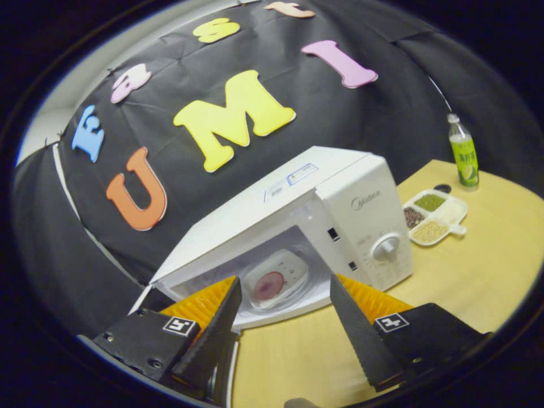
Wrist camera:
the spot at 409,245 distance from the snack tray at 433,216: 19 cm
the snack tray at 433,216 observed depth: 29 cm
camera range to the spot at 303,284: 34 cm
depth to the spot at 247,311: 34 cm
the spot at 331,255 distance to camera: 24 cm
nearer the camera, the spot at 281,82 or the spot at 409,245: the spot at 409,245
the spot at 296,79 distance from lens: 48 cm
